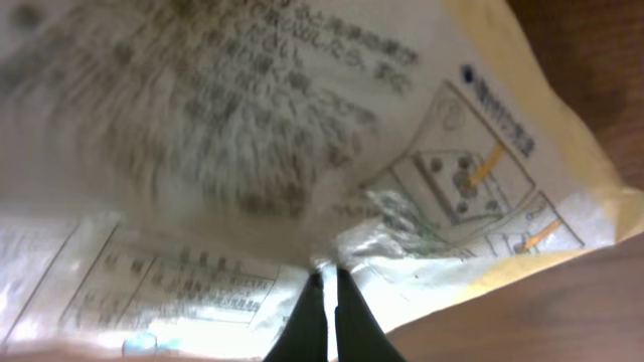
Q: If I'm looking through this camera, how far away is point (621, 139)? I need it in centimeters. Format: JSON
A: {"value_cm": 10.7}
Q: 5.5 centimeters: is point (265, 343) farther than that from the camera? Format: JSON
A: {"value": true}
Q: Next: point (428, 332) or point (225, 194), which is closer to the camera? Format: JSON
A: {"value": "point (225, 194)"}
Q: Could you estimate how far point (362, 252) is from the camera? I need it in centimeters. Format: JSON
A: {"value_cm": 10.3}
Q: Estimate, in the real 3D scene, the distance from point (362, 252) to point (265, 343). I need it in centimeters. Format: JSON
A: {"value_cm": 5.7}
